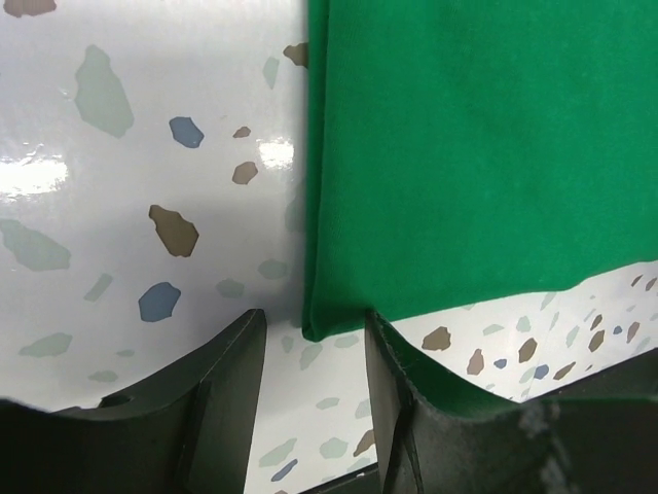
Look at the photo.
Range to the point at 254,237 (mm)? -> I'd say 136 mm.
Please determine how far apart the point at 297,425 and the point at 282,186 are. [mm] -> Straight line: 116 mm.
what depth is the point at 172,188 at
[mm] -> I'd say 119 mm.
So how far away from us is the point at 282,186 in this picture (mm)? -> It's 132 mm away.
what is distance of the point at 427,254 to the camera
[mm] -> Estimated at 166 mm.
